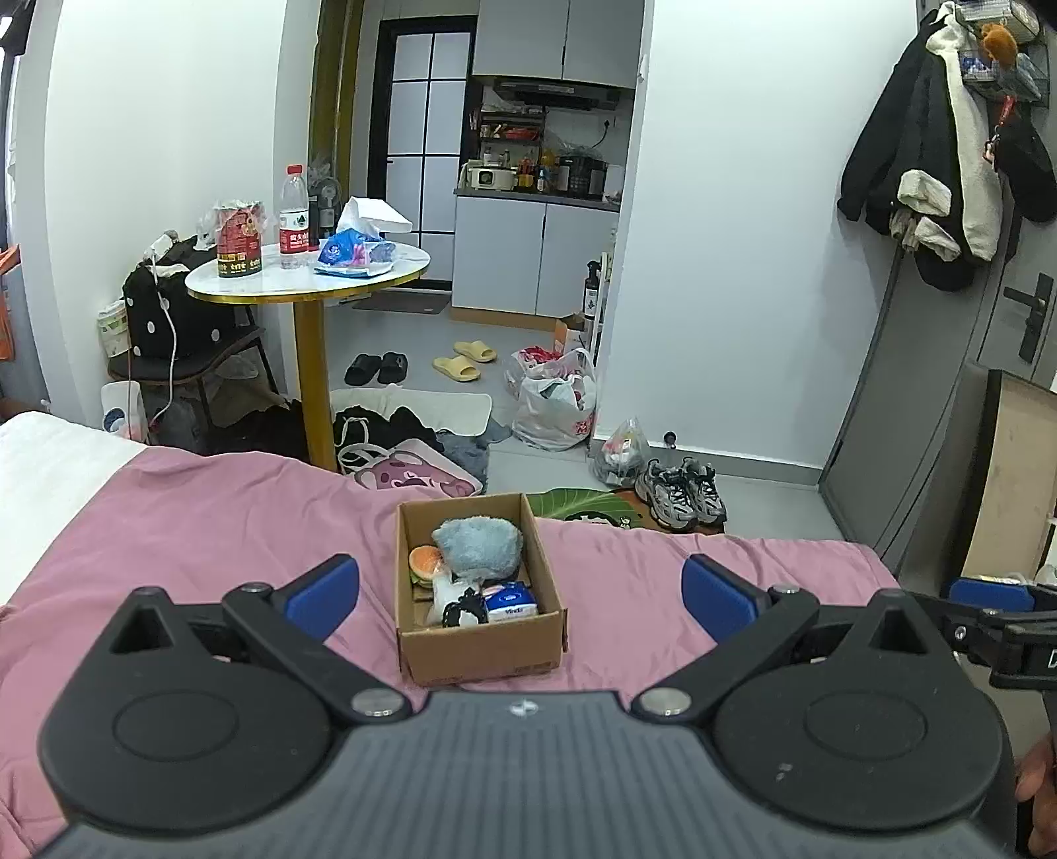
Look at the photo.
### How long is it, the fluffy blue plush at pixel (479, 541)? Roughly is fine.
96 mm

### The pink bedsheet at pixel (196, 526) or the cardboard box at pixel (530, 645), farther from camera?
The pink bedsheet

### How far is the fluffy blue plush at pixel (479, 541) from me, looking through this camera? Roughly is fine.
537 mm

